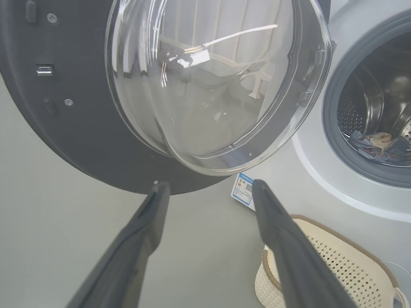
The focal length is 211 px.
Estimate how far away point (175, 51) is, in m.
0.191
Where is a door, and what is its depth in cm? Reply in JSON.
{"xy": [114, 107], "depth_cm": 21.1}
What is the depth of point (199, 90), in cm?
22.1
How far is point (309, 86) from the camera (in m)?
0.291
